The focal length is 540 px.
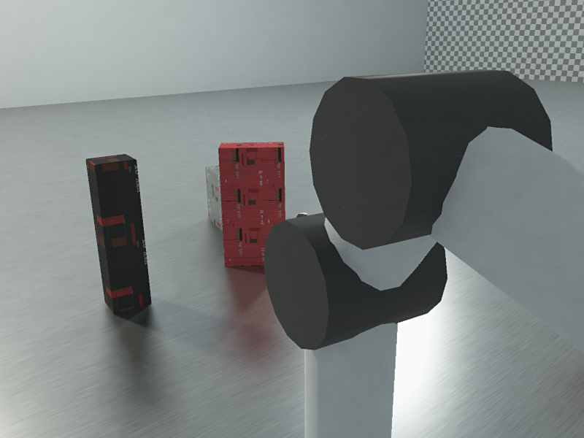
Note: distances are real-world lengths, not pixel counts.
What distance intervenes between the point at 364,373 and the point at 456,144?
0.15 meters

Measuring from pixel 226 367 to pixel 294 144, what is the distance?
1.18 meters

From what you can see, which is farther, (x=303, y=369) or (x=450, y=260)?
(x=450, y=260)

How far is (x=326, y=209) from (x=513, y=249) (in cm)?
8.8

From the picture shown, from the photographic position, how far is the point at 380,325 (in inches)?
11.86

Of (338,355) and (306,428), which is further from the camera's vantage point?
(306,428)

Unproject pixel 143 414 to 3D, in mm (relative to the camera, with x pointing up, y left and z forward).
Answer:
(-173, 132, 481)

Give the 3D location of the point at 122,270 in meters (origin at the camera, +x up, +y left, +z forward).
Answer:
(-0.061, 0.202, 0.644)

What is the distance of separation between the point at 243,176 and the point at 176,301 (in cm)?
19.1

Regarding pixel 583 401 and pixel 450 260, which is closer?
pixel 583 401

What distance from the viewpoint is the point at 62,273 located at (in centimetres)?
76.9

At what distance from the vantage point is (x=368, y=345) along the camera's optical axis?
303 millimetres

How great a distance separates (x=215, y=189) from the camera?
36.45 inches

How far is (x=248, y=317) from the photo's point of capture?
2.109 ft

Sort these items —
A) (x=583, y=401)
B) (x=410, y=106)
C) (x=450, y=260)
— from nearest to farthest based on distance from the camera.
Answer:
(x=410, y=106), (x=583, y=401), (x=450, y=260)

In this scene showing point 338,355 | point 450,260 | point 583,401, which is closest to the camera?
point 338,355

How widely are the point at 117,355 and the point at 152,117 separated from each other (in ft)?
5.93

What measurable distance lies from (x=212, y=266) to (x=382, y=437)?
1.605 feet

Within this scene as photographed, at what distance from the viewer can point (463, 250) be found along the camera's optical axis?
0.21 meters

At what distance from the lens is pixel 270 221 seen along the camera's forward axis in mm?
764

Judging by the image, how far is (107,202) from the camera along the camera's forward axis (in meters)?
0.61

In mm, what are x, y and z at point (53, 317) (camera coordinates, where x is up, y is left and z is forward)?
(-118, 285, 648)

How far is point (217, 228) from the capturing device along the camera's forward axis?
0.94 m
